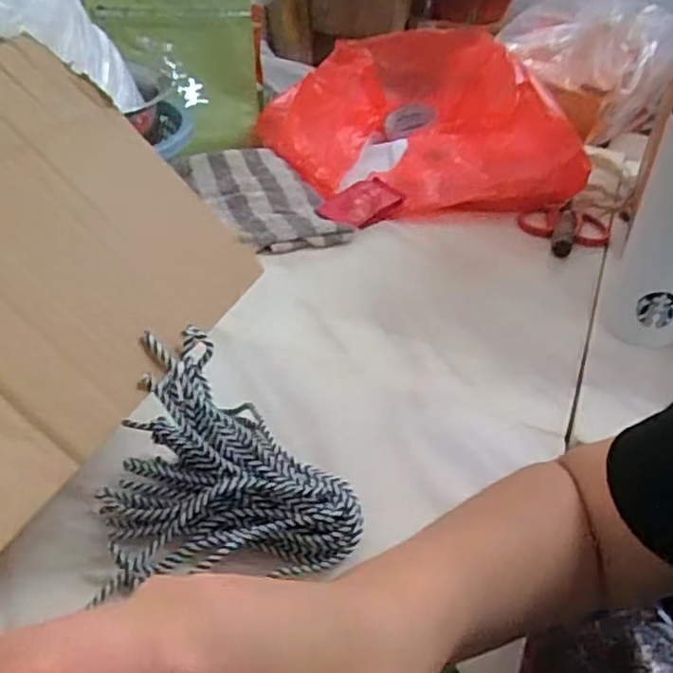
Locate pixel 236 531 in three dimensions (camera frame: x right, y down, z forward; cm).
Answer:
(-6.0, 11.7, 41.8)

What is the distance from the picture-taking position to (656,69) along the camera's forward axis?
4.434ft

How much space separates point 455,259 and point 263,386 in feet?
1.16

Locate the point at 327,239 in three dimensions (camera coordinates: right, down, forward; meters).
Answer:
(-0.010, -0.111, 0.797)

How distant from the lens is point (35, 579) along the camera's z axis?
1.318 feet

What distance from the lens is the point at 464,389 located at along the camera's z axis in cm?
60.7

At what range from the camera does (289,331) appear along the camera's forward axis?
64.0 centimetres

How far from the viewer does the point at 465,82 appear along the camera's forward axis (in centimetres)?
100.6

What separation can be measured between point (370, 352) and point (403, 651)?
45.0 centimetres

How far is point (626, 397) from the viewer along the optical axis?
59.9 cm

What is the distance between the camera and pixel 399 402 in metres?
0.58

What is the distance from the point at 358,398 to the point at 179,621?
0.43m

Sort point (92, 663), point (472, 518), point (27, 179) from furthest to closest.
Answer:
point (27, 179) > point (472, 518) > point (92, 663)

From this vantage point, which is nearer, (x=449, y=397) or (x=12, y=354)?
(x=12, y=354)

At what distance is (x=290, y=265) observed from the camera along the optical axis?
746 millimetres

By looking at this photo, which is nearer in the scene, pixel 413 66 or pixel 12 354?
pixel 12 354

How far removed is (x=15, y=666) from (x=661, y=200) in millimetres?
630

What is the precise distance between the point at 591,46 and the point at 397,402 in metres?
1.10

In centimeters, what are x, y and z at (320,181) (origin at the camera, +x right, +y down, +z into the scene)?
(-2.0, -20.1, 90.2)

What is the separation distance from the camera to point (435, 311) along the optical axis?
0.72 meters

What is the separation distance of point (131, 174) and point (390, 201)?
48.0 centimetres

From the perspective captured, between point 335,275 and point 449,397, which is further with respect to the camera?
point 335,275

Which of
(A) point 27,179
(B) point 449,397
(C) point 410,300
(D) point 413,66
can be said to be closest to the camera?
(A) point 27,179
